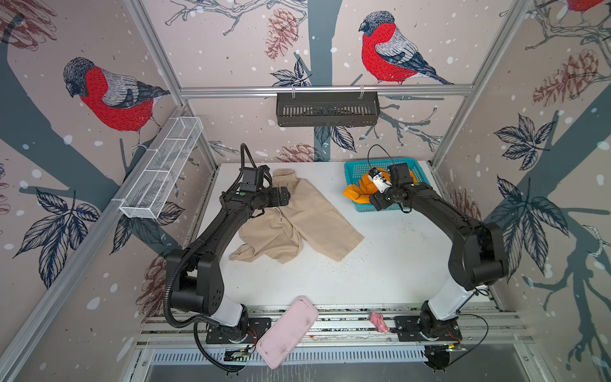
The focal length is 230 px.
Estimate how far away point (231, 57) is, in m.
0.874
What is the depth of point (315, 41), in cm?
83.8
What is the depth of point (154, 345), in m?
0.729
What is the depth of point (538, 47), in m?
0.679
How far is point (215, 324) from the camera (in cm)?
60.8
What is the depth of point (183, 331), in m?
0.757
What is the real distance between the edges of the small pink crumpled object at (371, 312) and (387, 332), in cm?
7.0
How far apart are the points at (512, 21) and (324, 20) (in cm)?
60.8
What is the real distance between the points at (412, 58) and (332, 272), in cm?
86.6
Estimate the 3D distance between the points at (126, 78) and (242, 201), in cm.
54.5
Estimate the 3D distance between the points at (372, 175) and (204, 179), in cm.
85.4
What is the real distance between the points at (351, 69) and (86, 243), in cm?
98.3
